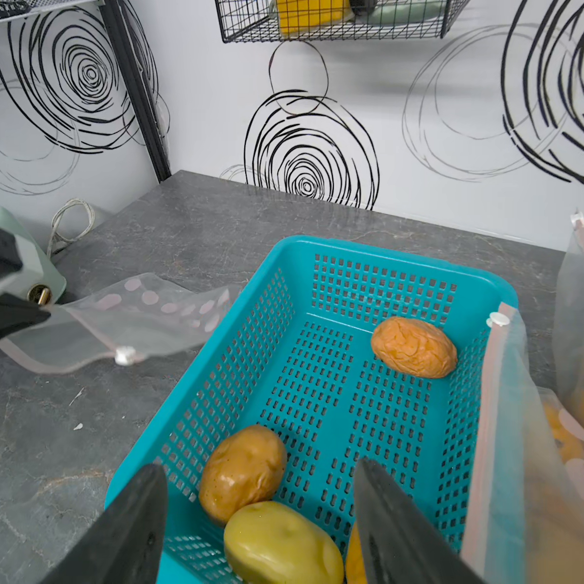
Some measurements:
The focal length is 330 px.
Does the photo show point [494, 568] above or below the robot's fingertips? Below.
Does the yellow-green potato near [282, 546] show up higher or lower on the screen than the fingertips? Lower.
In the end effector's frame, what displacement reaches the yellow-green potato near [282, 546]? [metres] 0.015 metres right, 0.176 metres down and 0.073 metres forward.
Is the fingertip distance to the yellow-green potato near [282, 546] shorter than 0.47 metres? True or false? True.
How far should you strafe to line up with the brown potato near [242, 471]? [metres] 0.017 metres left.
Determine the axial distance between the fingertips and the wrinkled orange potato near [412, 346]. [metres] Approx. 0.235 metres.
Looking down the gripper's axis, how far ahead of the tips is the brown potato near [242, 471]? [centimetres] Approx. 13.0 centimetres.
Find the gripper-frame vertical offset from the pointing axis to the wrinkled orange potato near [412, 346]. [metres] 0.124 metres down.
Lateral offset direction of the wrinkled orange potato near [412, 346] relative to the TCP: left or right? Right.
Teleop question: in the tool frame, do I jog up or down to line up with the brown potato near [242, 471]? Down.
